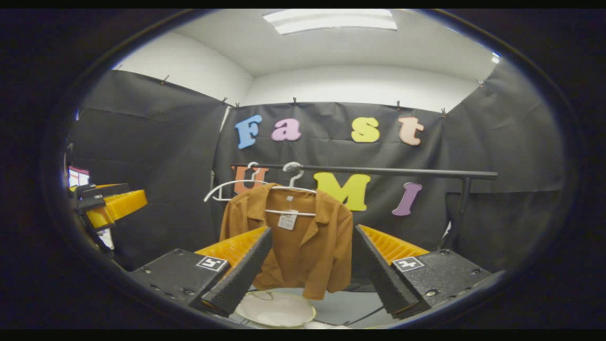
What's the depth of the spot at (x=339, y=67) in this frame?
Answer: roughly 1.254 m
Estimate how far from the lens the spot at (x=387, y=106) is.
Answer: roughly 0.949 m
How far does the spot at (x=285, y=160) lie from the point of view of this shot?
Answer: roughly 1.103 m
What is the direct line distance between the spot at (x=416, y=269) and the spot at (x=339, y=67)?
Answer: roughly 1.791 m
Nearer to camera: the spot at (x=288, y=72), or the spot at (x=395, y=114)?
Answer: the spot at (x=395, y=114)
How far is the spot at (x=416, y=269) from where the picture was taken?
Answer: roughly 0.049 m
